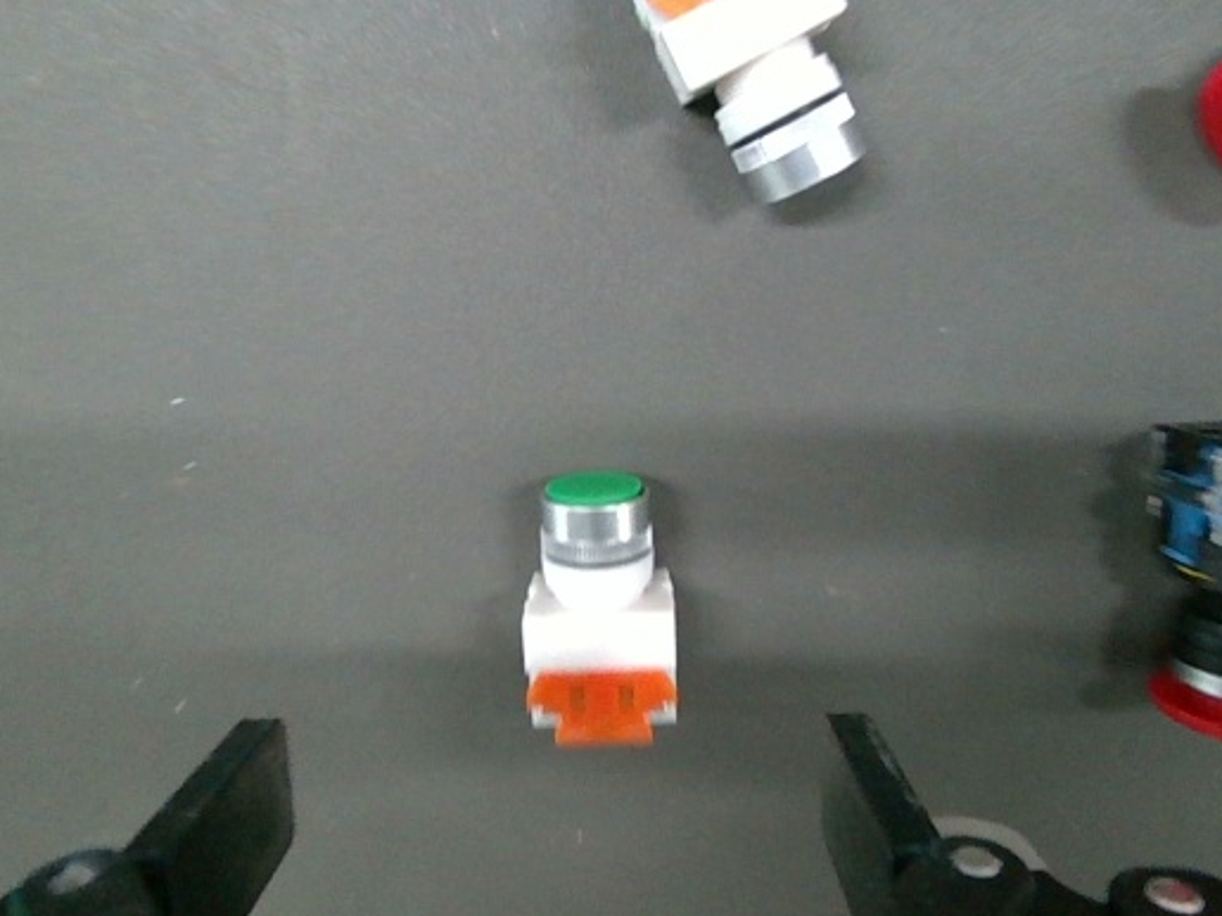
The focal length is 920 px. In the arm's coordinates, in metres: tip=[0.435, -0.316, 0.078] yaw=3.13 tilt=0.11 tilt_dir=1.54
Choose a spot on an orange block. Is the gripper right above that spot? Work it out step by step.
Orange block: at (601, 705)
Going straight down, the gripper lands at: (573, 645)
Error right in the image ≈ 0.006 m
Error up in the image ≈ -0.015 m
Image right, in the arm's axes = (cos(yaw), sin(yaw)) = (cos(3.13), sin(3.13)) = (-1.000, 0.012)
Image up, in the arm's axes = (-sin(yaw), cos(yaw)) = (-0.012, -1.000)
Move = error right × image right + error up × image up = 0.006 × (-1.000, 0.012) + (-0.015) × (-0.012, -1.000) = (-0.006, 0.015) m
Target = tip + move = (0.435, -0.316) + (-0.006, 0.015) = (0.429, -0.301) m
Distance to move = √((-0.006)² + 0.015²) = 0.016 m
Lined up (within 0.02 m)? 0.016 < 0.02, so yes
